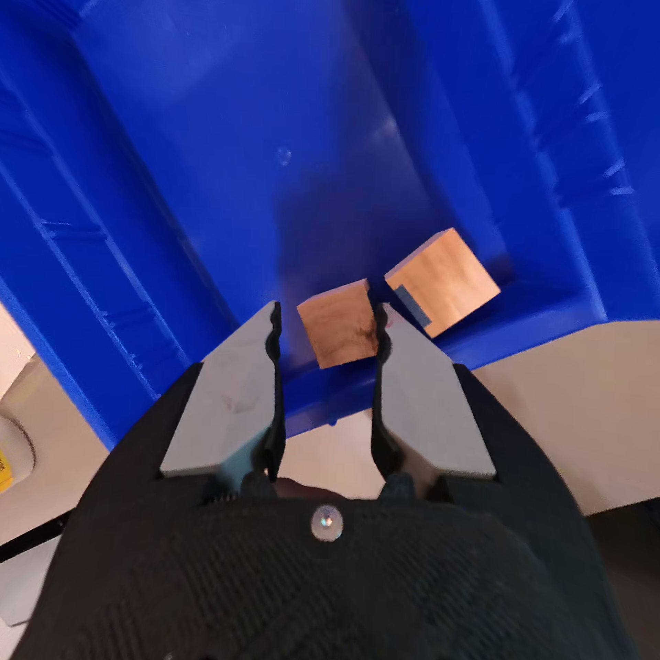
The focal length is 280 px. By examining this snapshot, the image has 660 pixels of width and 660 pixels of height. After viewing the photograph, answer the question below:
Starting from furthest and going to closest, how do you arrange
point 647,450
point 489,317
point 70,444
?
1. point 70,444
2. point 647,450
3. point 489,317

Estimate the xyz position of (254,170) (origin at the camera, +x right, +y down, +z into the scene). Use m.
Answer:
(-0.047, -0.100, 0.174)

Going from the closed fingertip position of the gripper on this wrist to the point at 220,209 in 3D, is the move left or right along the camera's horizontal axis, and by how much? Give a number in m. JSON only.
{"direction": "left", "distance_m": 0.072}

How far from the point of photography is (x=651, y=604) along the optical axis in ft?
0.913

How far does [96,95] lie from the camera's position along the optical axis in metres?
0.178

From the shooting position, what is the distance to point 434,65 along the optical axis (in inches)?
5.66

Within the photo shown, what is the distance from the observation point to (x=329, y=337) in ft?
0.487

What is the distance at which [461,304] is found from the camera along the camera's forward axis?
0.136 meters

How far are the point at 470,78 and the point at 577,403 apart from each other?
0.636 ft

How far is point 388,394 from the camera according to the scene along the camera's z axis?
81mm

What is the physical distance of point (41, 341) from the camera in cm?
10.9

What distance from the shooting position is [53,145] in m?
0.142

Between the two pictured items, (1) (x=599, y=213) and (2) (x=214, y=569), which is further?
(1) (x=599, y=213)

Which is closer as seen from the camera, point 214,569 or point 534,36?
point 214,569

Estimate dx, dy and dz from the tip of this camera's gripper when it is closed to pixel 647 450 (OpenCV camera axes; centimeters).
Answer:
(20.3, 9.1, 2.5)

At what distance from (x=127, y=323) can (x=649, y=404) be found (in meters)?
0.304

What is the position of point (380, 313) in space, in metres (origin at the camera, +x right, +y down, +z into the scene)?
(0.022, -0.007, 0.121)

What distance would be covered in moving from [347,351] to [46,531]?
17.57 inches

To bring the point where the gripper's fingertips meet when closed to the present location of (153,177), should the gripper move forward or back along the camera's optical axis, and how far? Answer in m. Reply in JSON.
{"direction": "forward", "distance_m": 0.034}

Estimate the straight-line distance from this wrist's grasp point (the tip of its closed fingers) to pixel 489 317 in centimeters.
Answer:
8.3

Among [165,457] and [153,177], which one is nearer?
[165,457]

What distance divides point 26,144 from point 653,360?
13.87 inches

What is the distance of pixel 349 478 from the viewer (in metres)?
0.225

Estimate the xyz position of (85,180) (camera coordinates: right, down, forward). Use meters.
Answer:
(-0.132, -0.081, 0.149)

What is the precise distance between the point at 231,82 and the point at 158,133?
5.7cm

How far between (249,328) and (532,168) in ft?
0.438

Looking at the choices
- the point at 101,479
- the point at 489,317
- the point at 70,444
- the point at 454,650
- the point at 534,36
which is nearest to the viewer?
the point at 454,650
